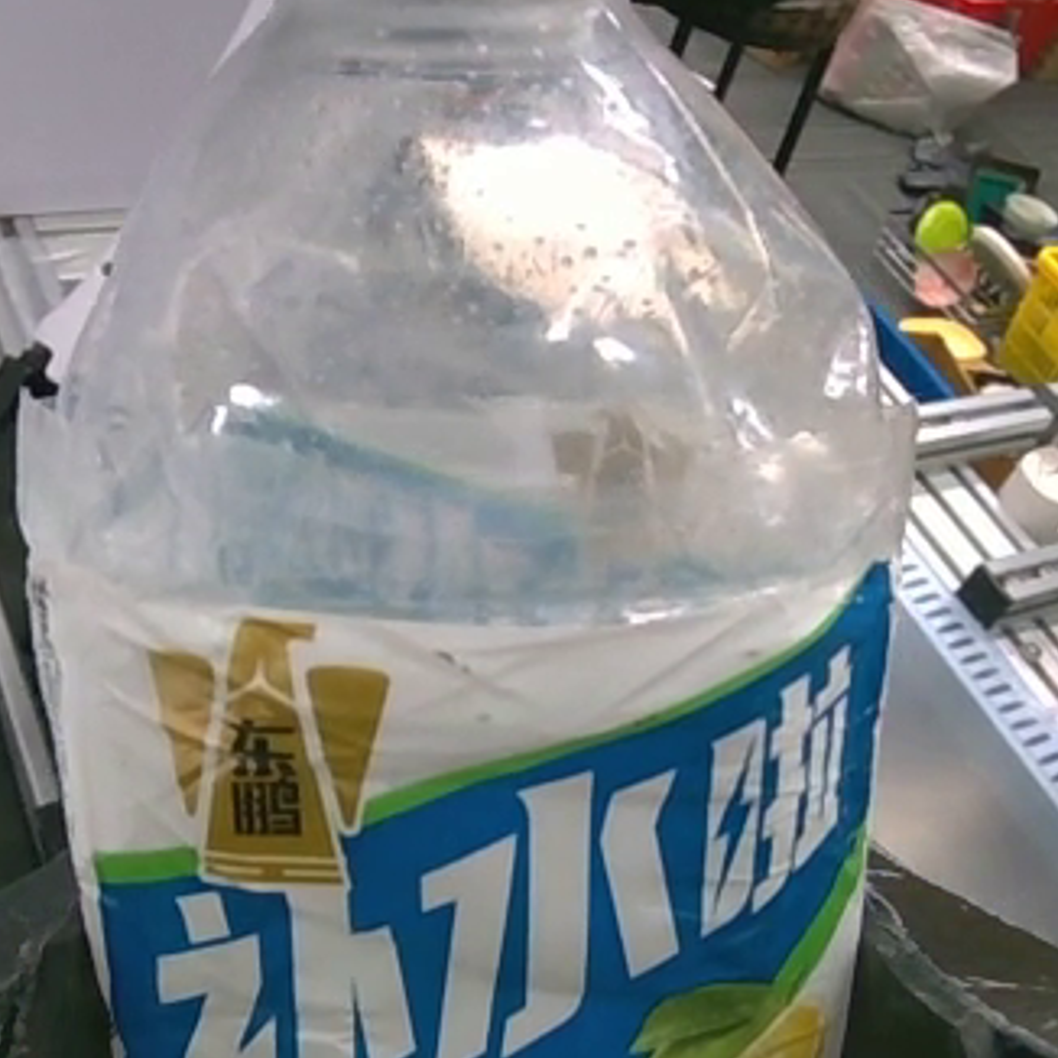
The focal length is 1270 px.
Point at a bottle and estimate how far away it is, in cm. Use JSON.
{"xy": [468, 472], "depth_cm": 8.2}
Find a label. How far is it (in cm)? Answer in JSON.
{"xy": [468, 910], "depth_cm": 8.7}
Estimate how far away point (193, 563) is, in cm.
8.4
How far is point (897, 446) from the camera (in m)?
0.094
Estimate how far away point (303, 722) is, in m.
0.084
